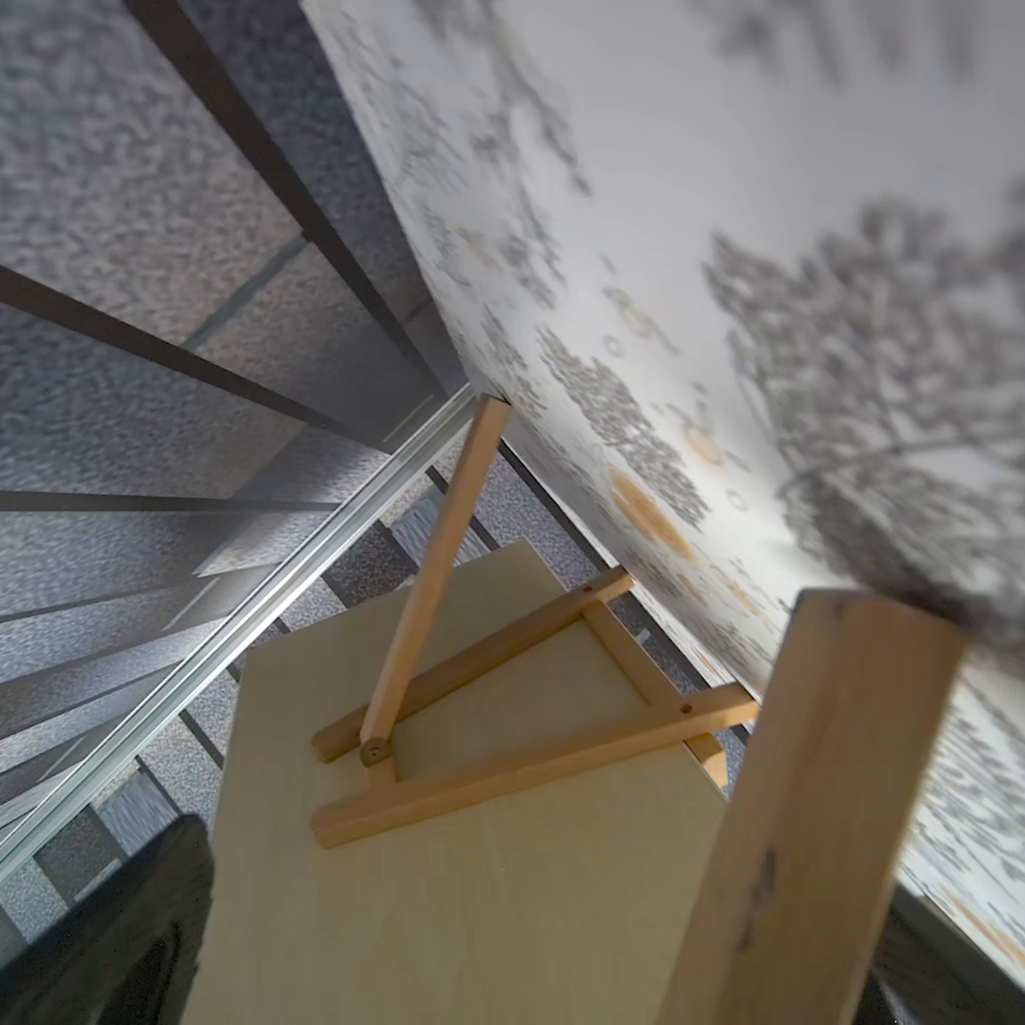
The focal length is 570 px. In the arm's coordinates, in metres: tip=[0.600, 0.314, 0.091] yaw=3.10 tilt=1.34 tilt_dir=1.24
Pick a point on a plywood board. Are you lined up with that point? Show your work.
Plywood board: at (512, 909)
Going straight down, the gripper lands at: (832, 558)
Gap right in the image ≈ 0.120 m, after correcting for the viewing angle (in raw pixels, the point is left of the landing spot)
Gap up in the image ≈ -0.179 m
Image right, in the arm's axes = (cos(yaw), sin(yaw)) = (cos(3.10), sin(3.10)) = (-0.999, 0.042)
Image up, in the arm's axes = (-sin(yaw), cos(yaw)) = (-0.042, -0.999)
Move = gap right · image right + gap up · image up = 0.120 · (-0.999, 0.042) + (-0.179) · (-0.042, -0.999) = (-0.112, 0.184) m
New position = tip + move = (0.600, 0.314) + (-0.112, 0.184) = (0.488, 0.498) m
Distance to move = √((-0.112)² + 0.184²) = 0.215 m
Lined up (within 0.02 m)? 0.215 ≥ 0.02, so no
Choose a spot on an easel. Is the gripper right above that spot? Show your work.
Easel: at (803, 863)
Going straight down, the gripper lands at: (832, 558)
Gap right in the image ≈ 0.014 m, after correcting for the viewing angle (in raw pixels, the point is left of the landing spot)
Gap up in the image ≈ 0.023 m, after correcting for the viewing angle (in raw pixels, the point is below the landing spot)
Image right, in the arm's axes = (cos(yaw), sin(yaw)) = (cos(3.10), sin(3.10)) = (-0.999, 0.042)
Image up, in the arm's axes = (-sin(yaw), cos(yaw)) = (-0.042, -0.999)
Move = gap right · image right + gap up · image up = 0.014 · (-0.999, 0.042) + 0.023 · (-0.042, -0.999) = (-0.015, -0.022) m
New position = tip + move = (0.600, 0.314) + (-0.015, -0.022) = (0.585, 0.292) m
Distance to move = √((-0.015)² + (-0.022)²) = 0.027 m
Lined up (within 0.02 m)? 0.027 ≥ 0.02, so no
